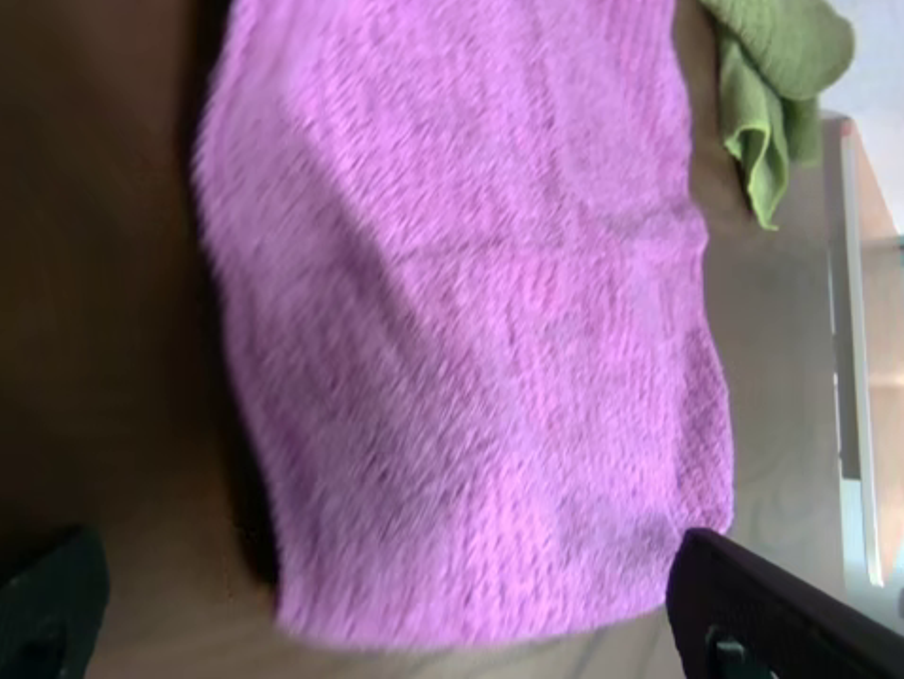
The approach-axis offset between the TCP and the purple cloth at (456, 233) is 9.9 cm.
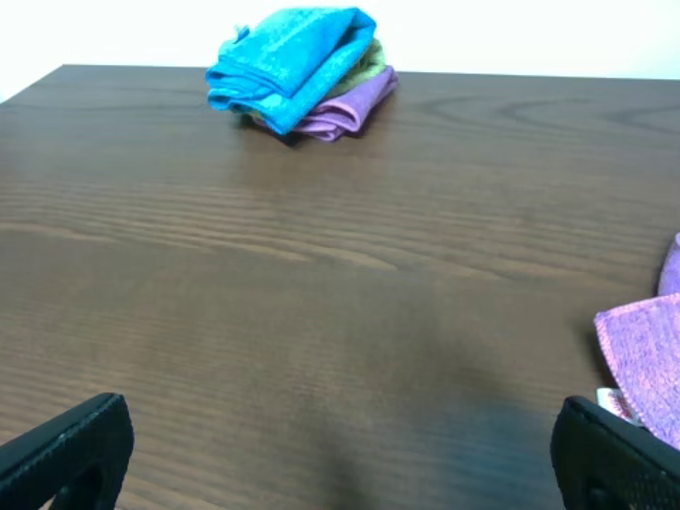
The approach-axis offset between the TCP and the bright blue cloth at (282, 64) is 36.1 cm.
